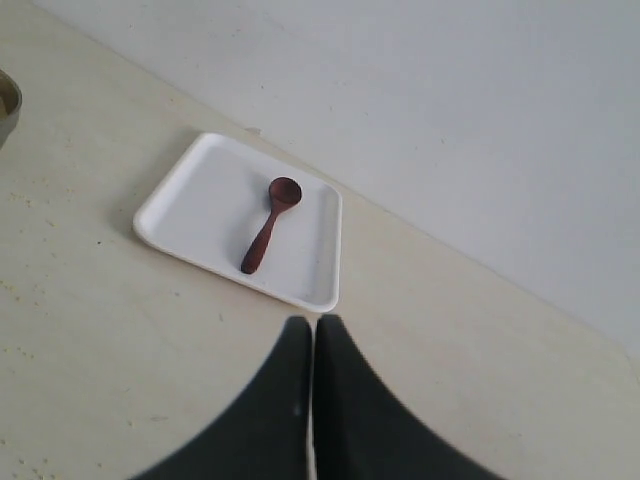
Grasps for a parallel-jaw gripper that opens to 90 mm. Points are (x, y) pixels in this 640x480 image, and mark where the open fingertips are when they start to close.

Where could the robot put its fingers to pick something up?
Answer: [[255, 219], [281, 232]]

